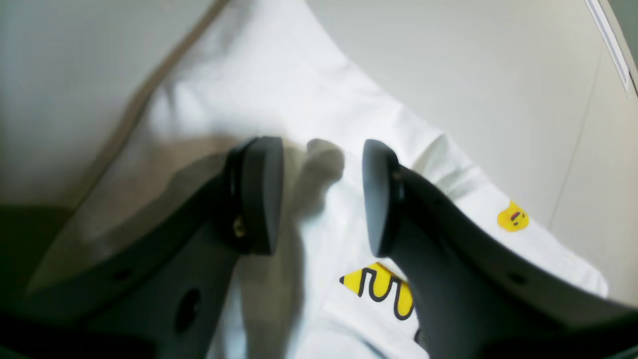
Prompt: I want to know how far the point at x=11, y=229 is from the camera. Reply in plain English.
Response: It's about 108mm away.

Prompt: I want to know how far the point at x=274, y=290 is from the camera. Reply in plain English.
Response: It's about 151mm away.

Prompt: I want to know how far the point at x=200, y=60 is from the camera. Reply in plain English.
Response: It's about 135mm away.

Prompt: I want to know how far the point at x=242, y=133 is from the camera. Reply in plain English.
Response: It's about 148mm away.

